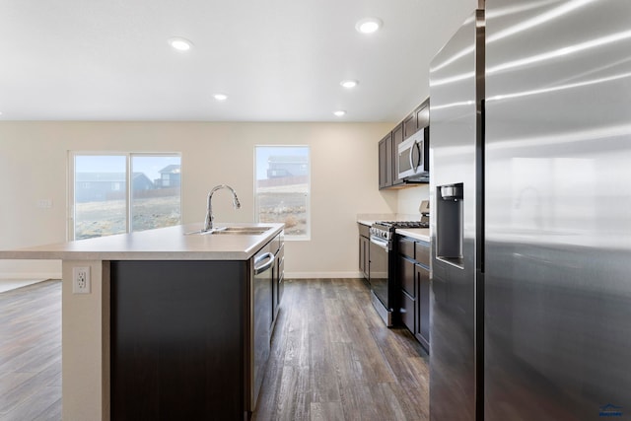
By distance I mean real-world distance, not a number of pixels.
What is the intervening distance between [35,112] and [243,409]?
5.30 m

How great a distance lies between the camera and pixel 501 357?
35.4 inches

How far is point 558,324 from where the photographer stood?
0.68 m

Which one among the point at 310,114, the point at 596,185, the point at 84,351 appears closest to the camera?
the point at 596,185

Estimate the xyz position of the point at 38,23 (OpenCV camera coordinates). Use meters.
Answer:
(-2.08, -1.41, 2.28)

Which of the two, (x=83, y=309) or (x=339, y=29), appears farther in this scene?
(x=339, y=29)

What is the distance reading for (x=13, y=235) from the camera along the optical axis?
4766mm

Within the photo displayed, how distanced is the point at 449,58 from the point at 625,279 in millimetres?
1036

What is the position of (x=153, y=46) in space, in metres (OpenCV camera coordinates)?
(-1.38, -1.39, 2.57)

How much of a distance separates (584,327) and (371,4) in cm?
218

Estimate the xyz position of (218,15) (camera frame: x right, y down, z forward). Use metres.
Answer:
(-0.69, -1.39, 2.16)

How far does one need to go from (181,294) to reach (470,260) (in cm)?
119

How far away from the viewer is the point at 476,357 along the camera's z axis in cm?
106

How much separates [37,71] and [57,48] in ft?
2.28

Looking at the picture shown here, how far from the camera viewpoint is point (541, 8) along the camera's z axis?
0.73m

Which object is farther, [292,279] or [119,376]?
[292,279]

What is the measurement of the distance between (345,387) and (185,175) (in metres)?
4.05

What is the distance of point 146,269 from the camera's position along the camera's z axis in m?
1.34

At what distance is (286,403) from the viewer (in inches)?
67.8

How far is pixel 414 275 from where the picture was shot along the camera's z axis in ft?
7.79

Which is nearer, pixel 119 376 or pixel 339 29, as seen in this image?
pixel 119 376

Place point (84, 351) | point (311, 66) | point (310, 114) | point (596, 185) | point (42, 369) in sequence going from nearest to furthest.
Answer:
point (596, 185), point (84, 351), point (42, 369), point (311, 66), point (310, 114)

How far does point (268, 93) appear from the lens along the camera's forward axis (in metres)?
3.58
